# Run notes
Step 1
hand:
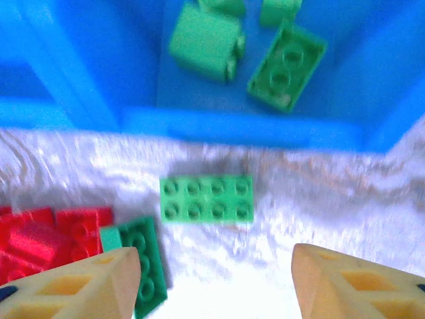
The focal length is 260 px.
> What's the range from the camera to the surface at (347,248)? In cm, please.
18.6 cm
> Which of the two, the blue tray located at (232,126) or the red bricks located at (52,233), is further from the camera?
The red bricks
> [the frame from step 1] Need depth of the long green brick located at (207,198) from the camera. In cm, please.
17.5 cm
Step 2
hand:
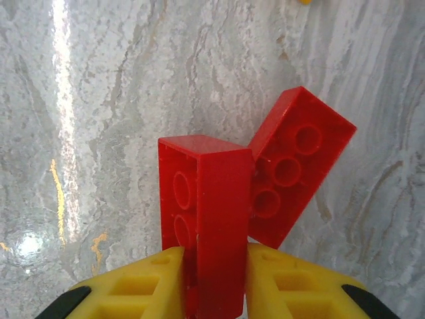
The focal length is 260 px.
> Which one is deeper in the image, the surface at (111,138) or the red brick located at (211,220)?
The surface at (111,138)
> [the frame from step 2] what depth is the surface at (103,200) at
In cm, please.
12.2 cm
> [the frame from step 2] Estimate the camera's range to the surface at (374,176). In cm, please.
14.0 cm
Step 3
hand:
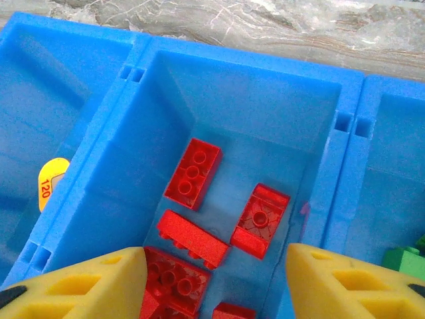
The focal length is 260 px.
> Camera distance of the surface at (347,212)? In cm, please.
13.3 cm
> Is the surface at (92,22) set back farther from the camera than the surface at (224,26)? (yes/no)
Yes
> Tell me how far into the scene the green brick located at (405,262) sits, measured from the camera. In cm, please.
18.9 cm
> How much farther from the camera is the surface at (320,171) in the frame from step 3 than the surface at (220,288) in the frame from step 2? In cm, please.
5.9 cm
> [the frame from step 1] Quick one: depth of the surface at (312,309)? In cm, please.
7.6 cm
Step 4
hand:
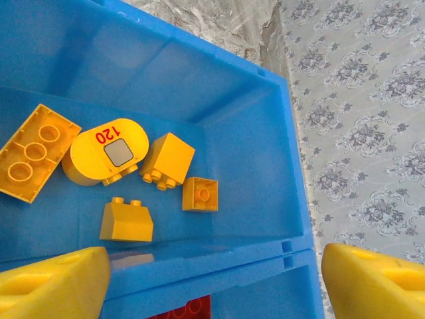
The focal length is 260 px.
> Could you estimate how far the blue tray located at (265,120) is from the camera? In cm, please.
24.3 cm
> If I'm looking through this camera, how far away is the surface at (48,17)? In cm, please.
13.9 cm
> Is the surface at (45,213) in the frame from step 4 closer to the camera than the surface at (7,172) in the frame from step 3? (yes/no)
Yes
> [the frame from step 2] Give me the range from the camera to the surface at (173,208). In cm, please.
10.2 cm
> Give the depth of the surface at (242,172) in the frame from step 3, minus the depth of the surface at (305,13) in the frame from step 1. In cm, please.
7.7 cm
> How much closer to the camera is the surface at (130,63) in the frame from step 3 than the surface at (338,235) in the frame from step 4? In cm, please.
22.0 cm
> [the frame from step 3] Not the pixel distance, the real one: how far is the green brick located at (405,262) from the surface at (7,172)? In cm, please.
36.4 cm
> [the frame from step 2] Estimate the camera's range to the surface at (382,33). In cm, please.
12.8 cm
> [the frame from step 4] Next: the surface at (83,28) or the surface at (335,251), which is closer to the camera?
The surface at (335,251)
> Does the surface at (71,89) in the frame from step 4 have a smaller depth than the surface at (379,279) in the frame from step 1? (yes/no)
No
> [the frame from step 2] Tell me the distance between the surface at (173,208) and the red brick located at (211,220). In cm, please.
2.9 cm
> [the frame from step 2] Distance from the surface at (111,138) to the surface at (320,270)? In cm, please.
9.9 cm
